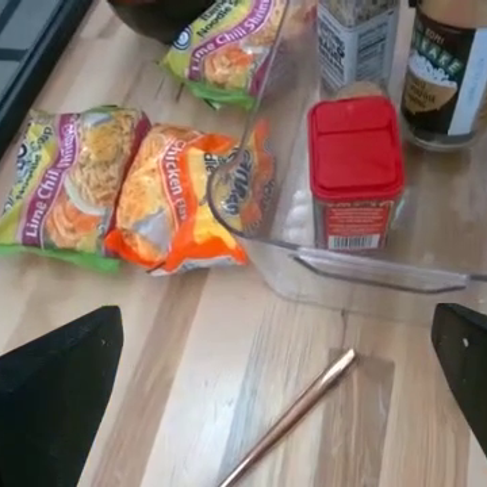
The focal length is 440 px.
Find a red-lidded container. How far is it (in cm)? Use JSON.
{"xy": [353, 171], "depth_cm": 22.6}
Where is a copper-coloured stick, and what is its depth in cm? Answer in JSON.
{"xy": [291, 420], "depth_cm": 25.9}
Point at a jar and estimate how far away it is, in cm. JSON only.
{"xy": [471, 68], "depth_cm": 24.0}
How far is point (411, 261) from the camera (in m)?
0.289
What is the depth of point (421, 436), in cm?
24.4
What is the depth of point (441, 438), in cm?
24.2
